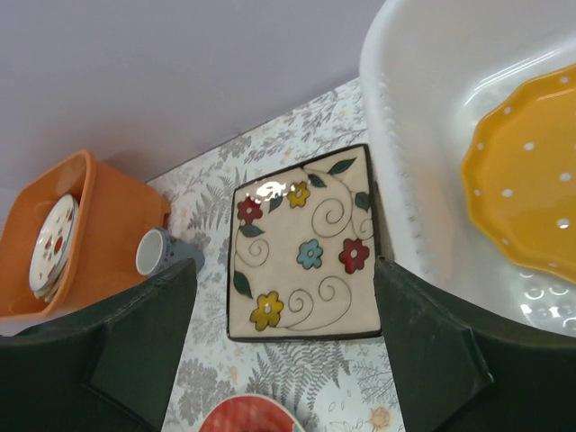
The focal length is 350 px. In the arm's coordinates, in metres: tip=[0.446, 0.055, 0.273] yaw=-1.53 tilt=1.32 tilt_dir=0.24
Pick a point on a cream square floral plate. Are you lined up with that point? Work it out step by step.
Cream square floral plate: at (304, 245)
Spot straight below the gripper: (446, 318)
Error right in the image ≈ -0.137 m
Error up in the image ≈ 0.090 m
Image right, in the arm's axes = (cos(yaw), sin(yaw)) = (cos(-1.53), sin(-1.53)) = (0.041, -0.999)
Image up, in the arm's axes = (-sin(yaw), cos(yaw)) = (0.999, 0.041)
Move = error right * image right + error up * image up = -0.137 * (0.041, -0.999) + 0.090 * (0.999, 0.041) = (0.084, 0.141) m
New position = tip + move = (0.446, 0.055) + (0.084, 0.141) = (0.530, 0.196) m
Distance to move = sqrt(0.084^2 + 0.141^2) = 0.164 m
Lined up (within 0.02 m)? 0.164 >= 0.02, so no
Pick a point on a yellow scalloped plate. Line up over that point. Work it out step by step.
Yellow scalloped plate: at (518, 166)
Spot straight below the gripper: (446, 318)
Error right in the image ≈ 0.088 m
Error up in the image ≈ 0.131 m
Image right, in the arm's axes = (cos(yaw), sin(yaw)) = (cos(-1.53), sin(-1.53)) = (0.041, -0.999)
Image up, in the arm's axes = (-sin(yaw), cos(yaw)) = (0.999, 0.041)
Move = error right * image right + error up * image up = 0.088 * (0.041, -0.999) + 0.131 * (0.999, 0.041) = (0.134, -0.083) m
New position = tip + move = (0.446, 0.055) + (0.134, -0.083) = (0.580, -0.028) m
Distance to move = sqrt(0.134^2 + (-0.083)^2) = 0.158 m
Already lined up (within 0.02 m)? 0.158 >= 0.02, so no
